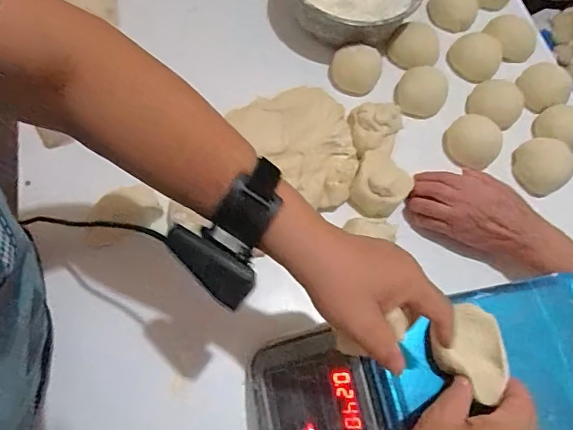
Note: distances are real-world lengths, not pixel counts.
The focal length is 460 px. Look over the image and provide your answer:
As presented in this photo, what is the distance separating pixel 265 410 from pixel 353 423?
9.2 cm

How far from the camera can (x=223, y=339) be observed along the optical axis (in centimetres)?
49.9

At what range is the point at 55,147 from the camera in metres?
0.576

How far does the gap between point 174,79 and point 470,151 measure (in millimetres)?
429

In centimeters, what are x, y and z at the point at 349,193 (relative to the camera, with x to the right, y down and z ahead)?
(7.9, -2.7, 57.5)

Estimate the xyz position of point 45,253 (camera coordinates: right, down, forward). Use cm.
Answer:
(-27.5, 4.3, 52.2)

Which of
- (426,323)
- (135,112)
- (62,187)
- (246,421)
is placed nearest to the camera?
(135,112)

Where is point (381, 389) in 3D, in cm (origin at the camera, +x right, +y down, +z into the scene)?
(8.4, 15.4, 40.5)

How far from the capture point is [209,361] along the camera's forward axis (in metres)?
0.492

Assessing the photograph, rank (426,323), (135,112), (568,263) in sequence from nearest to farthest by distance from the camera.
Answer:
(135,112)
(426,323)
(568,263)

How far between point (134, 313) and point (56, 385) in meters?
0.101

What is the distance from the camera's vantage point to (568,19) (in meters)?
1.638

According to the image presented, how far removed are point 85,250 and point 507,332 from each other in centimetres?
45.6

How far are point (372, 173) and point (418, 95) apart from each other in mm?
172

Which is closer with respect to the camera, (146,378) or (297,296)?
(146,378)

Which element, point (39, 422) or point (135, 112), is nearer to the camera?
point (135, 112)

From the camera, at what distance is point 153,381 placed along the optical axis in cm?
48.2

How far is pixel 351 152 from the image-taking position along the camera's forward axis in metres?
0.590

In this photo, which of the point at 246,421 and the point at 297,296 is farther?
the point at 297,296

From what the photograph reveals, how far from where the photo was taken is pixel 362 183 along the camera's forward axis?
56.5 centimetres

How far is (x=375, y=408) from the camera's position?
408 mm

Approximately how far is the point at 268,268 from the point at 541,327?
0.296 m

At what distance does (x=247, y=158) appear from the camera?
31.3cm
